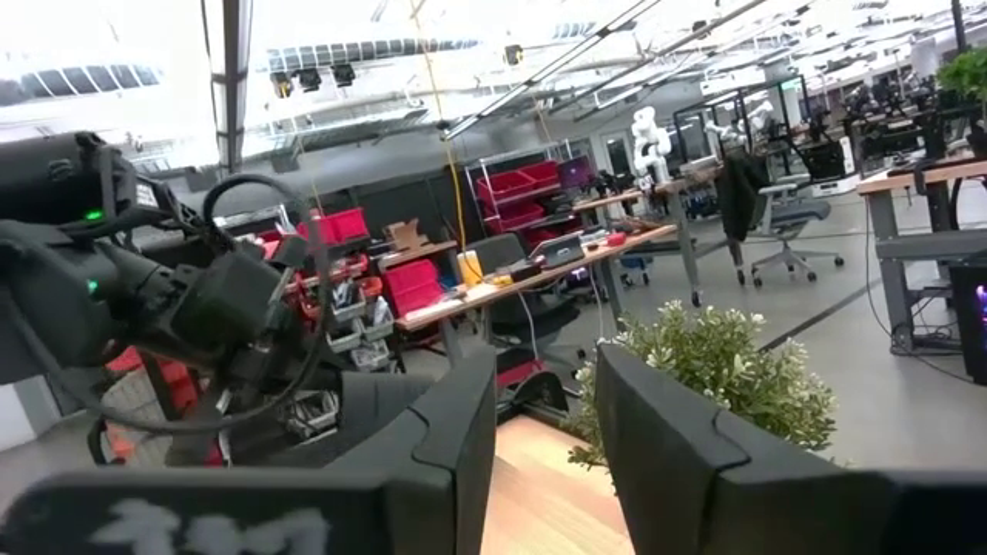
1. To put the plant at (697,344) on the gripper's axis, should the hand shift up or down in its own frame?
down
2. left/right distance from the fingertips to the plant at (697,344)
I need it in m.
0.137 right
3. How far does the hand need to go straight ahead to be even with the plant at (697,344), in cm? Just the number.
23.0
